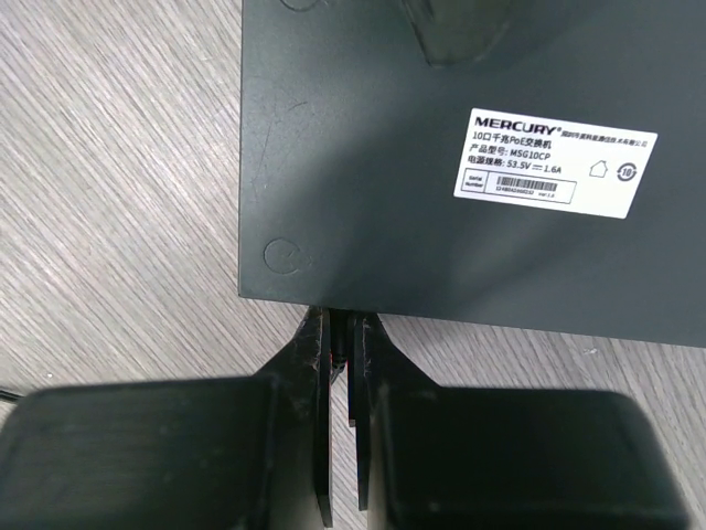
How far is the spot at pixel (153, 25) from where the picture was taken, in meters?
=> 0.117
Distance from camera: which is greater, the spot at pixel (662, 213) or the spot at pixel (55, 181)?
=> spot at pixel (55, 181)
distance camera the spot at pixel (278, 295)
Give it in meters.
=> 0.124
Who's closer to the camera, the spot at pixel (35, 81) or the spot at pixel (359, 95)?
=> spot at pixel (359, 95)
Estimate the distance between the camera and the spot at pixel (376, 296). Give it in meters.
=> 0.123
